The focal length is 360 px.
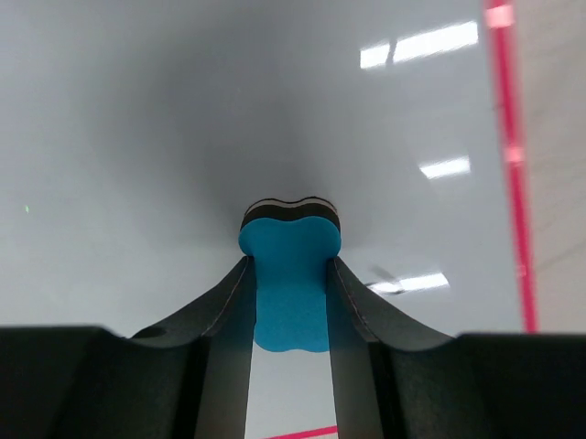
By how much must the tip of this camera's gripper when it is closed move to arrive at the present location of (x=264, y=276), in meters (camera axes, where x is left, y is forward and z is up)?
(0.012, 0.003, -0.006)

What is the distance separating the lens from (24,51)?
14.1cm

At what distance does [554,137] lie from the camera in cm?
14.0

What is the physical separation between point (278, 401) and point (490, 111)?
0.21m

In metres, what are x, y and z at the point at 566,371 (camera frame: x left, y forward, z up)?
(-0.025, 0.033, -0.014)

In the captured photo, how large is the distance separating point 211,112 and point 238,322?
0.306 ft

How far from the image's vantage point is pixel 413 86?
0.13 m

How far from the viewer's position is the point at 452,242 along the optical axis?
0.17 metres

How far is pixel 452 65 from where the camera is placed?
129 mm

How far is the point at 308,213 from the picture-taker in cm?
15.0

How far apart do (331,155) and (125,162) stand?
9.2 centimetres

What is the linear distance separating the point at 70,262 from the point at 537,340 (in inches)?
8.13

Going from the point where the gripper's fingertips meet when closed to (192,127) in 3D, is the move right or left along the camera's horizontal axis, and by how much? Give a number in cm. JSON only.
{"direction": "left", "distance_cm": 4.3}

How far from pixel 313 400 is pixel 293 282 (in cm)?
12.4

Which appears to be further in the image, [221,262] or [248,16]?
[221,262]

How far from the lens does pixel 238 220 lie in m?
0.17

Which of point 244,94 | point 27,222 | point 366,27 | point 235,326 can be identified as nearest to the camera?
point 235,326

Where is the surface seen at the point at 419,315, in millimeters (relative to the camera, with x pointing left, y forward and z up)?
(-65, 189, -50)

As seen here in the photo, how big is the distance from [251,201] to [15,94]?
0.11m

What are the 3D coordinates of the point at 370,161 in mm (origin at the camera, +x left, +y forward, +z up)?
(-31, 150, 24)

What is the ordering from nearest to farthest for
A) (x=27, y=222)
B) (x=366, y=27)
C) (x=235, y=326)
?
(x=235, y=326) < (x=366, y=27) < (x=27, y=222)

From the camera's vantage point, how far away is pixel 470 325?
190 millimetres

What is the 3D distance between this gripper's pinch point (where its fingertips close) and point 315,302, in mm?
21

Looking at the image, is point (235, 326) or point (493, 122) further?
point (493, 122)

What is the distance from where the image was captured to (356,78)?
13.3cm

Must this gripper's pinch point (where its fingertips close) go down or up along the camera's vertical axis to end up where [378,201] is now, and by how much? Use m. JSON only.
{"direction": "up", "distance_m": 0.026}

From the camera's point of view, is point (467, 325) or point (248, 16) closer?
point (248, 16)
